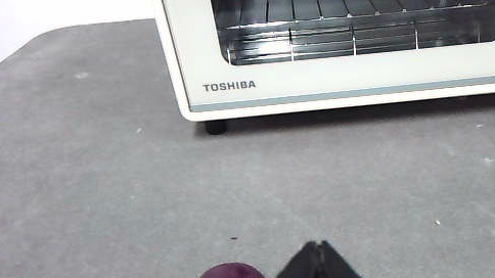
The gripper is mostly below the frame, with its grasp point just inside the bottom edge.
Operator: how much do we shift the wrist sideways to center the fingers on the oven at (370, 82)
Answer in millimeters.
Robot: 43 millimeters to the right
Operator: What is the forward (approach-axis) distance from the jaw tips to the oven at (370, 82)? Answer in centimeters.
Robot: ~27.6 centimeters
